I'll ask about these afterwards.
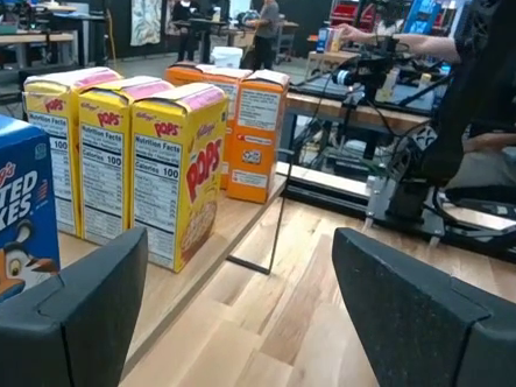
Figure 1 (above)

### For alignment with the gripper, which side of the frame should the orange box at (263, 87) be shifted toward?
Left.

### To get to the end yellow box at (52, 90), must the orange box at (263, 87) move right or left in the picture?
Left.

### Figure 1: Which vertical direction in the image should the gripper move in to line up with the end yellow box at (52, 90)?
Up.

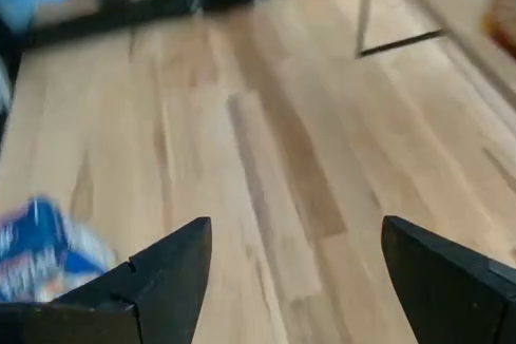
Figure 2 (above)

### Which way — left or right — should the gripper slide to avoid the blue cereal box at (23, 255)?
Right.

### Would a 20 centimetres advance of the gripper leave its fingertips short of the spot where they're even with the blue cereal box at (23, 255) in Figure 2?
No.

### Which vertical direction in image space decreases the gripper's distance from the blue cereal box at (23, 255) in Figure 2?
Down.

